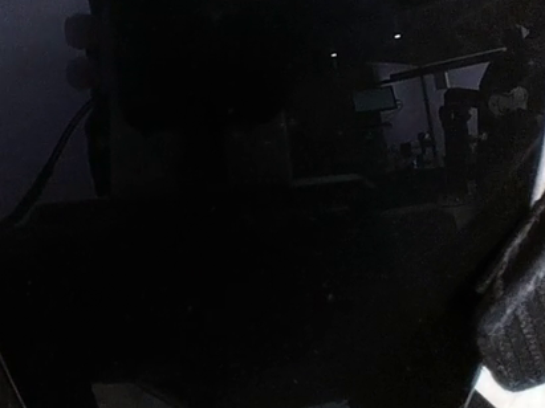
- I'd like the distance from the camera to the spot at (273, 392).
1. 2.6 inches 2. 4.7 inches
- 1
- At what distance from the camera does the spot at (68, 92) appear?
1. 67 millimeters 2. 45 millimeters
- 2
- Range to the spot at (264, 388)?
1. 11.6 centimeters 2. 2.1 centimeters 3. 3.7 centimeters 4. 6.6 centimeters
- 4
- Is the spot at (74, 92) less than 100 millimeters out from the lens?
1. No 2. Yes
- 2
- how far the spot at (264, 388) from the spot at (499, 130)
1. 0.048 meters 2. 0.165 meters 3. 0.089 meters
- 1
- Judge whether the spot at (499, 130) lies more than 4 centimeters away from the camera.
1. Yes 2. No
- 1
